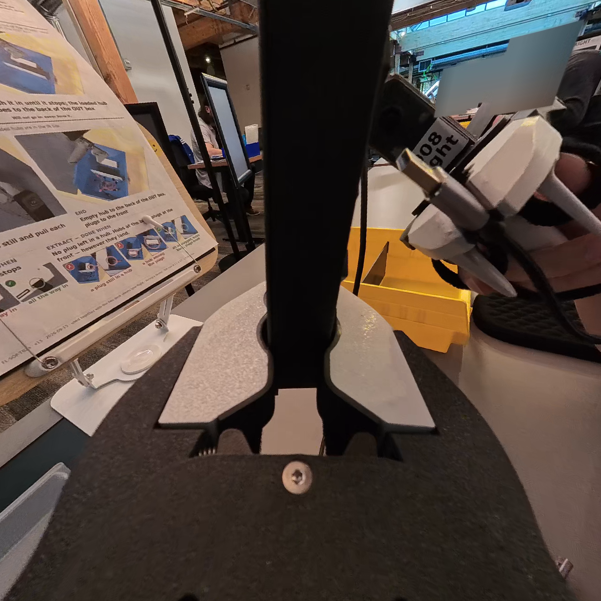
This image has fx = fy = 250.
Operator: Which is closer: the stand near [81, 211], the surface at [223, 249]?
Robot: The stand near [81, 211]
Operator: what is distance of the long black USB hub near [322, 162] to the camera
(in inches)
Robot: Approx. 2.1 inches
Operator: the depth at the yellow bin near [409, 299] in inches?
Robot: Approx. 12.9 inches
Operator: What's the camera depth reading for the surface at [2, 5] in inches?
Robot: Approx. 11.6 inches
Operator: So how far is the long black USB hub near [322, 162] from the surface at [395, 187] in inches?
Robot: Approx. 54.1 inches
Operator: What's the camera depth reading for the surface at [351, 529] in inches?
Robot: Approx. 1.7 inches
